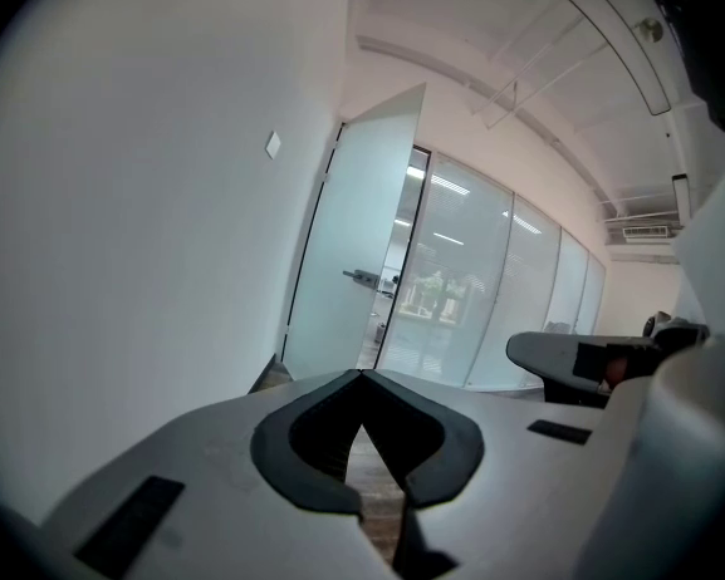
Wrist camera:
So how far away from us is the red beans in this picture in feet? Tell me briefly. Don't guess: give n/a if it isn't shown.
n/a
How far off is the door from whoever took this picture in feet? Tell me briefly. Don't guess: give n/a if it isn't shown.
Maybe 4 ft.
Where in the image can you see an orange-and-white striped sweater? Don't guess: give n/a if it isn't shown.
n/a
